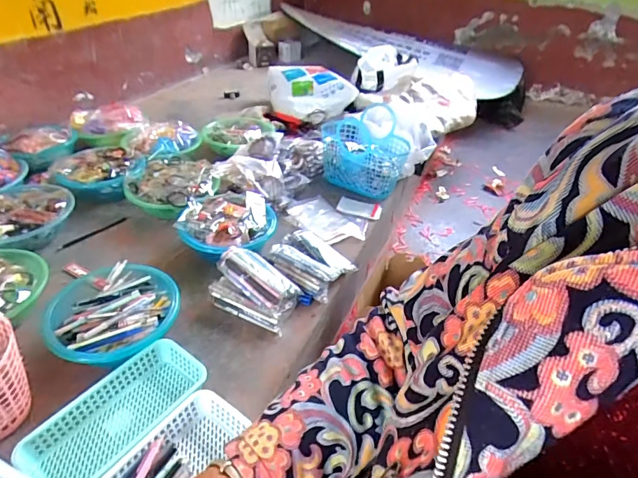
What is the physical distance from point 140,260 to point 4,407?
505 mm

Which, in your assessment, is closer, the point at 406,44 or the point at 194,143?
the point at 194,143

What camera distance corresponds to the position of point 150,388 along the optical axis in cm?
73.2

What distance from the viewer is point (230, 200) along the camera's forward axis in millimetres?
1059

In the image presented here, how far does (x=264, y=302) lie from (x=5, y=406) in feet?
1.416

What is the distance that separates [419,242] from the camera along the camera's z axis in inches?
55.66

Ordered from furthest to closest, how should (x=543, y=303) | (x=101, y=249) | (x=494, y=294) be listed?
(x=101, y=249) > (x=494, y=294) > (x=543, y=303)

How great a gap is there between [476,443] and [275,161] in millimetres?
1124

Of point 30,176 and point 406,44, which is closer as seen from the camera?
point 30,176

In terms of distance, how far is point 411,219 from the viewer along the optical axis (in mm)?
1526

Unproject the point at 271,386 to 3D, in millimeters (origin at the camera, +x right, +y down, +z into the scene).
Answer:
(-84, 264, 749)

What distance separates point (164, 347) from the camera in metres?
0.753

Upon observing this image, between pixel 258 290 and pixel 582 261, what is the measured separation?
0.725 m

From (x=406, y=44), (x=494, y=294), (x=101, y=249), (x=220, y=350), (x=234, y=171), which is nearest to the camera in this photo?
(x=494, y=294)

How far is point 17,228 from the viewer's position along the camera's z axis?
3.130 feet

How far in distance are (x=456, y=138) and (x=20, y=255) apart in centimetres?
185.9

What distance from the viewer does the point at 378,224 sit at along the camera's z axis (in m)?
1.193

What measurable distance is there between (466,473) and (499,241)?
0.134 meters

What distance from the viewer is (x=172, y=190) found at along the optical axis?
42.23 inches

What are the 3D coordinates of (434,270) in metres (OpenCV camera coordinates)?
(0.097, 0.026, 0.352)

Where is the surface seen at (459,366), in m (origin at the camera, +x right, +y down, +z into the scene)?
(0.078, 0.070, 0.232)

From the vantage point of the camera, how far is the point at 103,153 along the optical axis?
4.007 ft

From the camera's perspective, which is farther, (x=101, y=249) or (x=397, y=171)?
(x=397, y=171)
